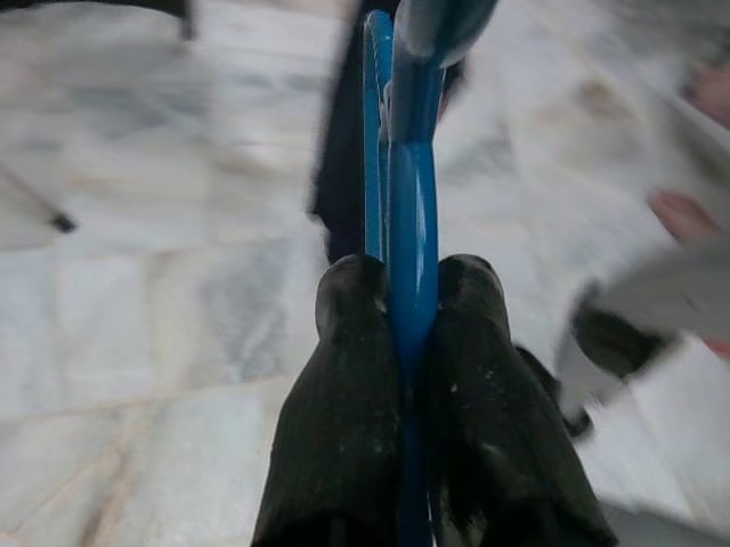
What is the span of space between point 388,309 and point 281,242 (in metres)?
0.736

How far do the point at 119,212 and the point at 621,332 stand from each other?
0.774 metres

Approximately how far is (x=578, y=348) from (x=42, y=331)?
2.491 ft

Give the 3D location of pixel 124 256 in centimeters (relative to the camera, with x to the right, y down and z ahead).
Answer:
(-40.5, -3.8, 76.6)

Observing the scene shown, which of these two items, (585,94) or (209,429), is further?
(585,94)

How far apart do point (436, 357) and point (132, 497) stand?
76.2 centimetres

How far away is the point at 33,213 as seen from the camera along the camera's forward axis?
0.768m

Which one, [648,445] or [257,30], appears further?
[257,30]

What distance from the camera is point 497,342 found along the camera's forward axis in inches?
2.66

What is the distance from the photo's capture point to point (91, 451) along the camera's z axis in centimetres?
68.1

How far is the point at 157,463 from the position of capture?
68.5 centimetres

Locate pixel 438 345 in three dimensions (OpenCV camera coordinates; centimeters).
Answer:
(1.1, 1.0, 7.1)

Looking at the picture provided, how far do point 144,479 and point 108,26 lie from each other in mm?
828

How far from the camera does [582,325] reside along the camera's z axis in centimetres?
42.7

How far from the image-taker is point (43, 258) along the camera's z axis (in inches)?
29.65

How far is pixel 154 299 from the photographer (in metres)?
0.748

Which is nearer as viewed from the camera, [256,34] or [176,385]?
[176,385]

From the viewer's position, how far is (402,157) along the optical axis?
0.265 feet

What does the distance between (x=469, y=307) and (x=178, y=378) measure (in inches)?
29.03

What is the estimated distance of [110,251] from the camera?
2.513 ft

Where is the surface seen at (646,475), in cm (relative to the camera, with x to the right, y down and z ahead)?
(45.4, 31.7, 73.0)
